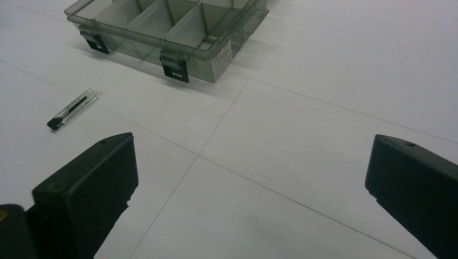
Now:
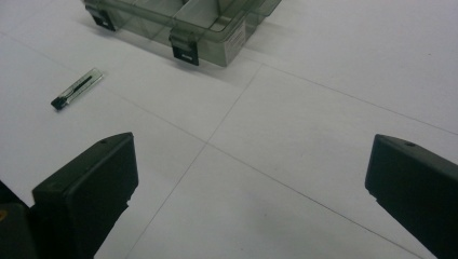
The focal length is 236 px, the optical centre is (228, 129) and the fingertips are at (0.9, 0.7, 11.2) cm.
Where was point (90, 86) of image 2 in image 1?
[85, 106]
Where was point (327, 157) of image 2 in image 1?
[313, 162]
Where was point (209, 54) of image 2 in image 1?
[198, 71]
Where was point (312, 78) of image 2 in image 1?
[296, 89]
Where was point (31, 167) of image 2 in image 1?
[29, 185]
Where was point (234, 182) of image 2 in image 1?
[226, 191]
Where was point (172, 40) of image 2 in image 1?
[162, 60]
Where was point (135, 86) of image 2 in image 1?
[128, 105]
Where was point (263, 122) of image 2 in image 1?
[251, 133]
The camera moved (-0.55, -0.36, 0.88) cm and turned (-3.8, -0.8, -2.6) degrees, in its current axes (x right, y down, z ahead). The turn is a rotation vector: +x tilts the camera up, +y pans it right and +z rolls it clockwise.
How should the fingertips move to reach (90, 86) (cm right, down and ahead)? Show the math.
In image 1: (85, 106)
Lens distortion: small
With the camera's turn undone = (85, 106) rotated by (3.8, 0.8, 2.6) degrees = (90, 84)
Parallax in y = 84 - 86 = -2 px, too small to triangulate
Depth: about 22.8 cm
Right of the camera: about -13.5 cm
Down from the camera: about -4.2 cm
Offset = (right, down, depth) - fingertips = (-13.5, -4.2, 22.8) - (0.9, 0.7, 11.2) = (-14.4, -4.9, 11.6) cm
Between the fingers? no
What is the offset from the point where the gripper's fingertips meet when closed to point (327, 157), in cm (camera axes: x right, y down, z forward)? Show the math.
In image 1: (313, 162)
Lens distortion: small
With the camera's turn undone = (313, 162) rotated by (3.8, 0.8, 2.6) degrees = (315, 150)
Parallax in x = 315 - 327 = -12 px
Pixels from centre = 315 - 228 = 87 px
Depth = (focal length * move right - pixels from centre * move ahead) / parallax = (236 * (-0.55) - 87 * 0.88) / (-12) = (-129.8 - 76.56) / (-12) = -206.36 / (-12) = 17.2 cm
Right of the camera = (x - centre x) * depth / focal length = (327 - 228) * 17.2 / 236 = 7.2 cm
Down from the camera = (y - centre y) * depth / focal length = (157 - 129) * 17.2 / 236 = 2.0 cm
Offset = (right, down, depth) - fingertips = (7.2, 2.0, 17.2) - (0.9, 0.7, 11.2) = (6.3, 1.3, 6.0) cm
Between the fingers? no
